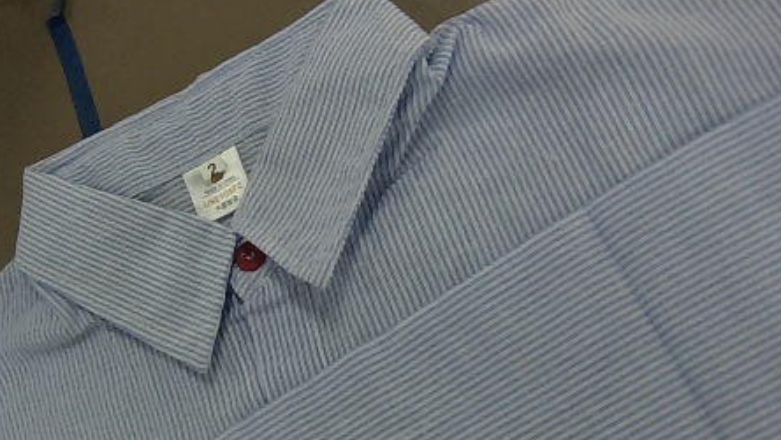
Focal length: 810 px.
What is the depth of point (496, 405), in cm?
26.2
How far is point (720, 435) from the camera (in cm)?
23.8
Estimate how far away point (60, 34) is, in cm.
37.5
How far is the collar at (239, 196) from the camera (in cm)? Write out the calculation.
Real size ~ 15.0 cm
Endpoints: (69, 296), (394, 106)
Size in pixels = sqrt((394 - 69)**2 + (296 - 106)**2) = 376 px
Distance from the camera = focal length * real size / size in pixels = 810 * 15.0 / 376 = 32.3 cm
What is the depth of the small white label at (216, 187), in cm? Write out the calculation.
Real size ~ 2.5 cm
Endpoints: (192, 200), (245, 173)
Size in pixels = sqrt((245 - 192)**2 + (200 - 173)**2) = 59 px
Distance from the camera = focal length * real size / size in pixels = 810 * 2.5 / 59 = 34.3 cm
